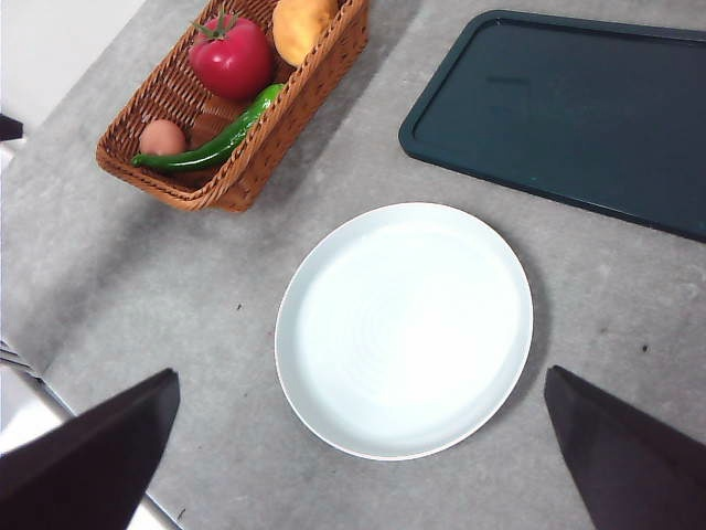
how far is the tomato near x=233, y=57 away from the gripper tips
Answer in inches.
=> approximately 17.3 in
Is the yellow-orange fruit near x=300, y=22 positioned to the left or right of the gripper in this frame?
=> left
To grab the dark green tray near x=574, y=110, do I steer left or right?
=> right
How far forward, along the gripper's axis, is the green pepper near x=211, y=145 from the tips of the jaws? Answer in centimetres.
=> approximately 36.9 cm
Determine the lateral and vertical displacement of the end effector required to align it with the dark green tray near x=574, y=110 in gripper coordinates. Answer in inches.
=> right: 6.4 in and up: 1.7 in
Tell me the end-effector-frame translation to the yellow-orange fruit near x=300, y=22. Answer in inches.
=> left: 2.2 in, up: 4.4 in and forward: 16.0 in
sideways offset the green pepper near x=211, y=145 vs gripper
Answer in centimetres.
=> left: 14.0 cm
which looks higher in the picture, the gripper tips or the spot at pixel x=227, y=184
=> the spot at pixel x=227, y=184
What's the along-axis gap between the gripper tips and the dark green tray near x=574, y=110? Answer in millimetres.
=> approximately 294 mm
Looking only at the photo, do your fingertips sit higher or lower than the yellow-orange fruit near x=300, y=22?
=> lower
